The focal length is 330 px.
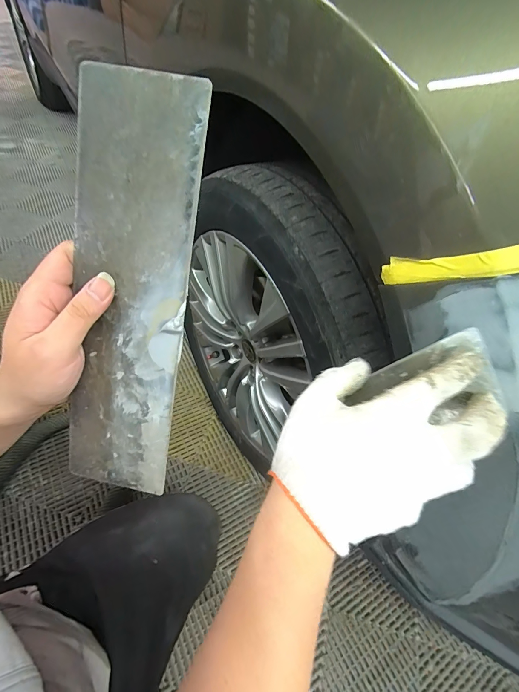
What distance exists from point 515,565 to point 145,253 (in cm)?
42.3

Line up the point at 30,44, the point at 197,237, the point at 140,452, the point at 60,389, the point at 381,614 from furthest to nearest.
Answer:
the point at 30,44 → the point at 381,614 → the point at 197,237 → the point at 140,452 → the point at 60,389

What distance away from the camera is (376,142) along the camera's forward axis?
2.723ft

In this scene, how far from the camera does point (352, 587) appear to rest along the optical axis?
777 mm

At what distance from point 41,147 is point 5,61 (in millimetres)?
248

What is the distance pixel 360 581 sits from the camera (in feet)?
2.575

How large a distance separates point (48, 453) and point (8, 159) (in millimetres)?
1070

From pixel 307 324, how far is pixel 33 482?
0.757 metres

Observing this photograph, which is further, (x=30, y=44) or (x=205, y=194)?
(x=30, y=44)

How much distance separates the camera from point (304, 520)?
226 mm

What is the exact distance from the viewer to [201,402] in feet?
3.245

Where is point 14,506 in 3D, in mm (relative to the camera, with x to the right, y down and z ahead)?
(-547, 357, 736)

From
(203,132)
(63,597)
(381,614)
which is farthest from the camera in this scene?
(381,614)

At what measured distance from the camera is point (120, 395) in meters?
0.280

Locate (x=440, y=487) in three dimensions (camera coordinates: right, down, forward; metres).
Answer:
(0.129, 0.100, 0.234)

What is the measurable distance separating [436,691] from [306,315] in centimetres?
82.9

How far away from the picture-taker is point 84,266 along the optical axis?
0.254m

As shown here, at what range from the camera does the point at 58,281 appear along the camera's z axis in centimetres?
25.1

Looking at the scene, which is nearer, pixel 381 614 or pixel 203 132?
pixel 203 132

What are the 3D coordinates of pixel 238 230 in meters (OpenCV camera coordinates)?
(-0.033, -0.185, 0.528)

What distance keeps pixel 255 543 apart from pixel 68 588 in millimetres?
356

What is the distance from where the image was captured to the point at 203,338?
0.910 metres

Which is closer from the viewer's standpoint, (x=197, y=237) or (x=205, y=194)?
(x=205, y=194)
